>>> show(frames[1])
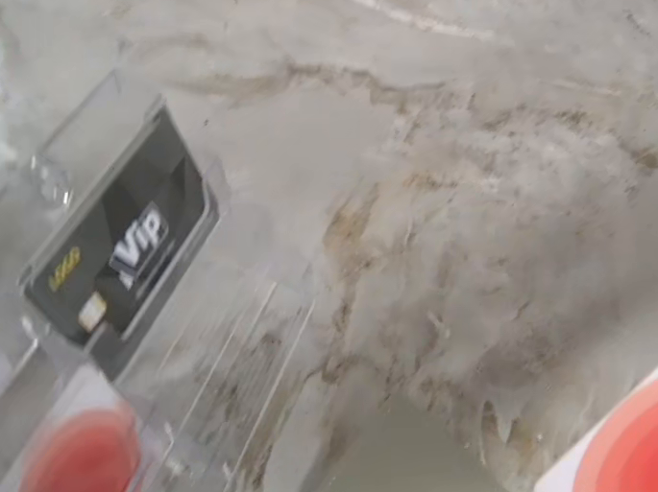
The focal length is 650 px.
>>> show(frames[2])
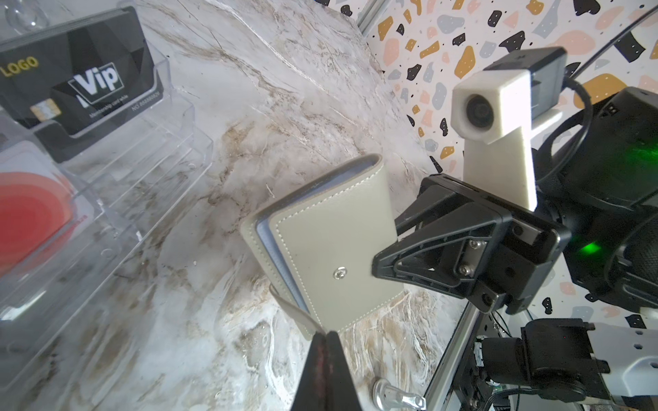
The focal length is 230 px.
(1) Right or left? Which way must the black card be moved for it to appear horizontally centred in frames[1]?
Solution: Right.
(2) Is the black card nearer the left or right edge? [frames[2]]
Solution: Left.
